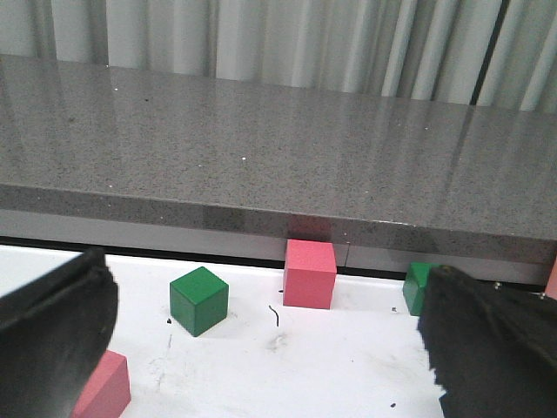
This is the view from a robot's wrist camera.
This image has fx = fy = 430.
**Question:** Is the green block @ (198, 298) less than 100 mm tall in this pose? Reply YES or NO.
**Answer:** YES

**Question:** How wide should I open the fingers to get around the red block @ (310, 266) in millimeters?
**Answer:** 60 mm

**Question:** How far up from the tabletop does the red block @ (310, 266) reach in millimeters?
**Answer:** 60 mm

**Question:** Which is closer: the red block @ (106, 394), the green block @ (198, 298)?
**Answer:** The red block

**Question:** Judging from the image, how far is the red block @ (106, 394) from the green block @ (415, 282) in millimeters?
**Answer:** 360 mm

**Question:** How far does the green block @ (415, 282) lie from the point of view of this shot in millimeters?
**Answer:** 530 mm

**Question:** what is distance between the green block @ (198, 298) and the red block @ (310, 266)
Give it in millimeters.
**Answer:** 134 mm

